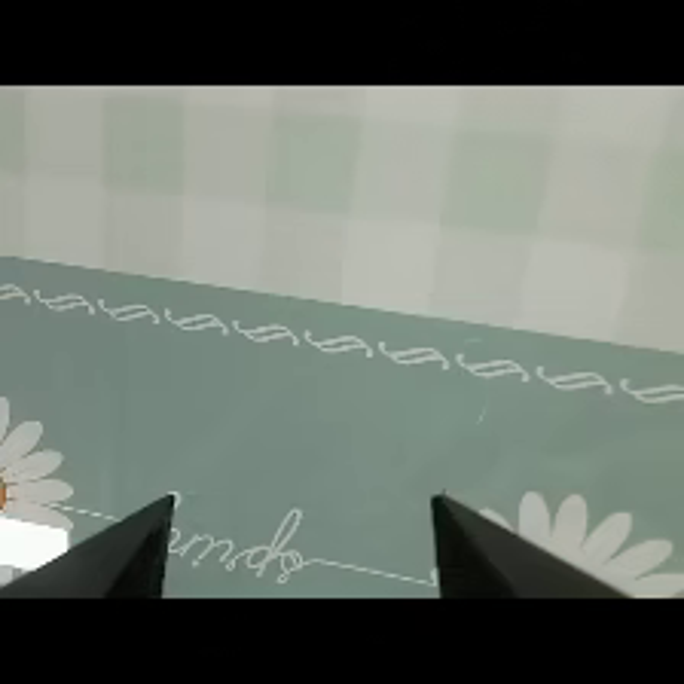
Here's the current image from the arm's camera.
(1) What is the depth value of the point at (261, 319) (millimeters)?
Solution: ~333 millimeters
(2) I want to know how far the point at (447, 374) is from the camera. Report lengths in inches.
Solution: ~12.6 inches
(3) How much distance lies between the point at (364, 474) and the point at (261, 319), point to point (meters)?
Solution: ~0.091 meters
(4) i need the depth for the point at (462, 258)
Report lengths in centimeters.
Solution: ~30.6 centimeters
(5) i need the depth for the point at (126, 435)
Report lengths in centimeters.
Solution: ~36.6 centimeters
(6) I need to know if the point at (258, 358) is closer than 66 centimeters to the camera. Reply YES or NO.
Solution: YES
